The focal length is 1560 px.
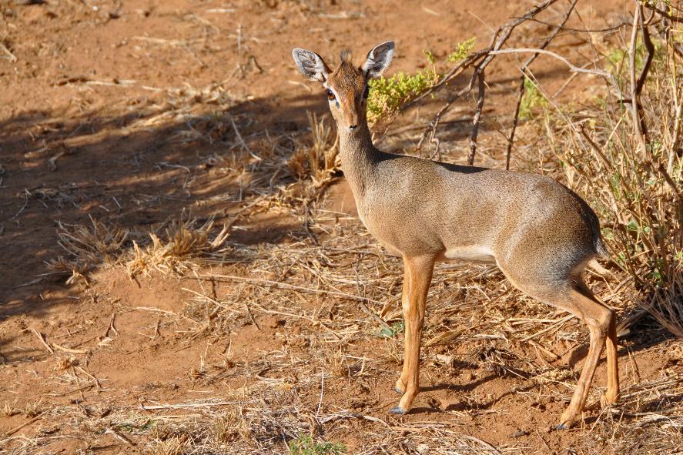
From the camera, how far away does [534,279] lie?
10.1 metres

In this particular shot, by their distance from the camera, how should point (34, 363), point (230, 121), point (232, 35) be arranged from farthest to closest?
point (232, 35), point (230, 121), point (34, 363)

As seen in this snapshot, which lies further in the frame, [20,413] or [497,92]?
[497,92]

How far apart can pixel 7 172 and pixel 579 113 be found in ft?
22.4

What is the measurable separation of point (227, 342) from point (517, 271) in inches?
146

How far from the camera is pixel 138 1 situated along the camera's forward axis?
2503 cm

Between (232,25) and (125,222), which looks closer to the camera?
(125,222)

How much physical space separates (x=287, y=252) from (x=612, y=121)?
3453 mm

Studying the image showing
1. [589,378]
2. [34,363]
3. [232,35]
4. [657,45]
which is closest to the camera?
[589,378]

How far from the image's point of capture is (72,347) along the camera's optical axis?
43.7 feet

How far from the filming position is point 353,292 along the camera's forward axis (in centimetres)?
1396

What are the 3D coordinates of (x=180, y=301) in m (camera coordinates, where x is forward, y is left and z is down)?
(14.29, 1.48, 0.68)

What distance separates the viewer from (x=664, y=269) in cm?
1148

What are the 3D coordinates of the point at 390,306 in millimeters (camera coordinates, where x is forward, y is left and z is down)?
(13367, -416, 674)

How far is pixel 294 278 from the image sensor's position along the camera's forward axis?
1467 cm

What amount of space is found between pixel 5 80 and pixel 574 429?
1358cm

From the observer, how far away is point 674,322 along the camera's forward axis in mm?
11516

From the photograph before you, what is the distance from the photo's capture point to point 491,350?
39.7ft

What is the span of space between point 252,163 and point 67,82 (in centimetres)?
458

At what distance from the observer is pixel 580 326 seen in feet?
40.3

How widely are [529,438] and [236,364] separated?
304 cm

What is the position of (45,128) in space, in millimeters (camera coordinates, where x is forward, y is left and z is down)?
(20156, 3824, -1285)

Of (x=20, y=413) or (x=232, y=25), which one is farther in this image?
(x=232, y=25)
